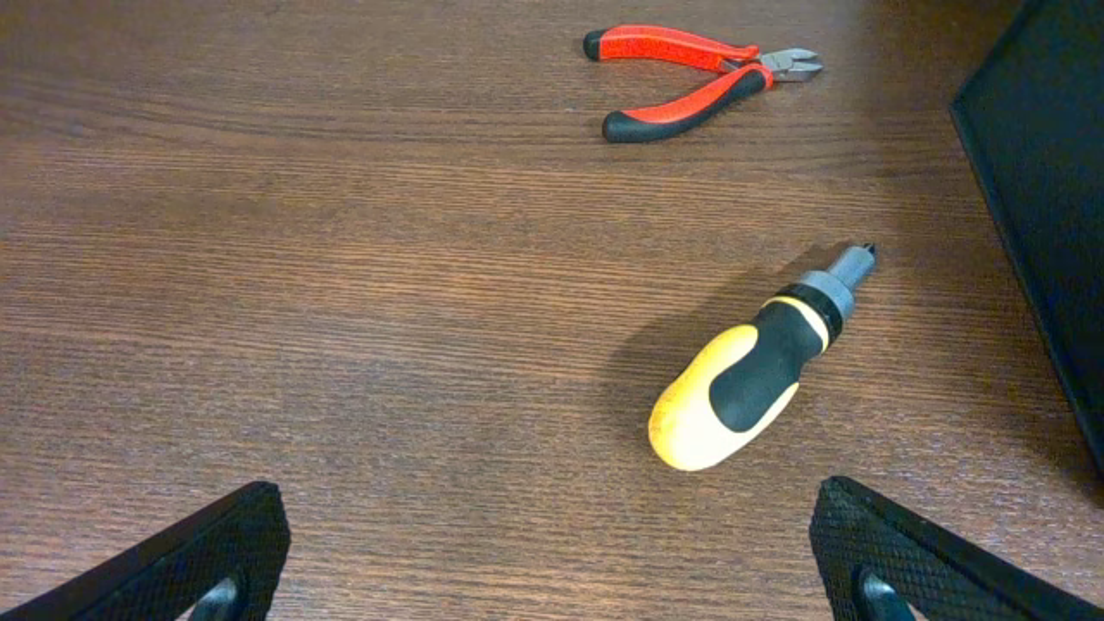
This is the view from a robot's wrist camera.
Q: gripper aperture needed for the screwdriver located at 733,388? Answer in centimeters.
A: 2.4
